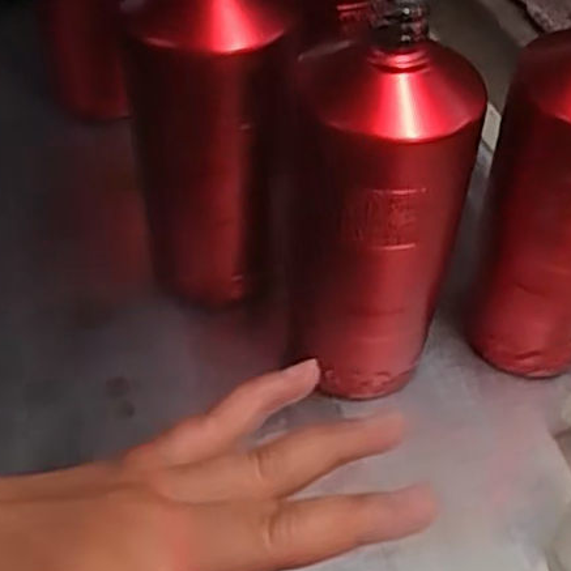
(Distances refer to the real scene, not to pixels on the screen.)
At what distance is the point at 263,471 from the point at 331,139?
13.3 centimetres

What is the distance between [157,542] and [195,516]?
0.042 feet

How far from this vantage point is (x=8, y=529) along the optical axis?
264mm

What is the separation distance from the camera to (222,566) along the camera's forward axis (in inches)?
9.83

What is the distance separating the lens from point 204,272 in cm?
46.3

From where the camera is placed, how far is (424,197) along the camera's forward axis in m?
0.332

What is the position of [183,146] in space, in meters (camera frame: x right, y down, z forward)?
(-0.048, -0.068, 0.401)

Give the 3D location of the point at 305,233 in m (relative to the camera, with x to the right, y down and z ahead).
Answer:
(0.011, -0.029, 0.437)

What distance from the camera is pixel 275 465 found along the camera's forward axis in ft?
0.910

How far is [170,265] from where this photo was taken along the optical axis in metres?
0.467

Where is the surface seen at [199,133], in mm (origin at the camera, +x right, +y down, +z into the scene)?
(-40, -72, 392)

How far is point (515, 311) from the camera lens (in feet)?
1.414

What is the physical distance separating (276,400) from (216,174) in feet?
0.487

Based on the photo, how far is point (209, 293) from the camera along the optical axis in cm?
47.1

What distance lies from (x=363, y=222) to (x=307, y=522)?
0.134 meters

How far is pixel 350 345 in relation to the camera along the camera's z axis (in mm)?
409

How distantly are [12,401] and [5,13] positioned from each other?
1.235 ft

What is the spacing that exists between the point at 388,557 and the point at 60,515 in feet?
0.613
